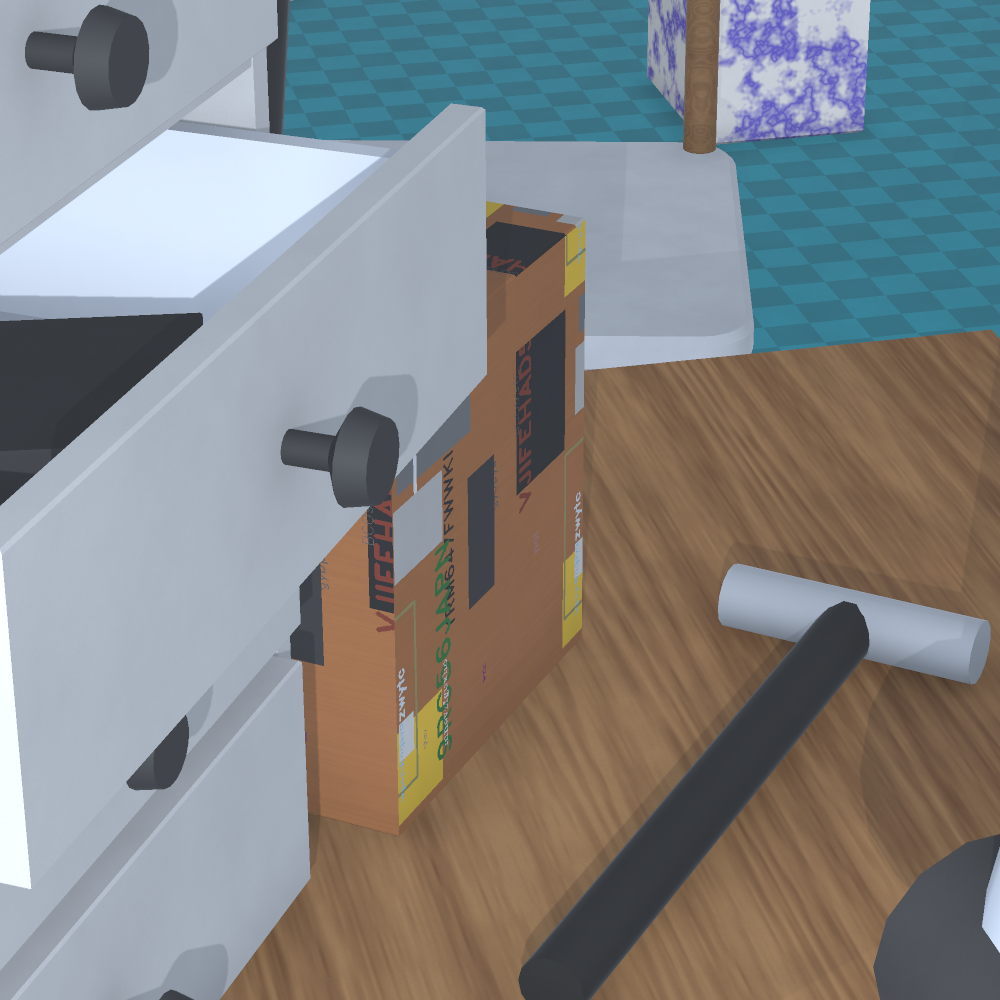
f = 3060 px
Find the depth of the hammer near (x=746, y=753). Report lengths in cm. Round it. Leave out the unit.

116

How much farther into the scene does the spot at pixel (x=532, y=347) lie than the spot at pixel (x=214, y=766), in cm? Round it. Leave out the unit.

17

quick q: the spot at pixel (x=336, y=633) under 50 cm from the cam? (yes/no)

No.

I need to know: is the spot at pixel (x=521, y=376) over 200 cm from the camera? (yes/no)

No.

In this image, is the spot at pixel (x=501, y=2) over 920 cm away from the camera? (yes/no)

No.

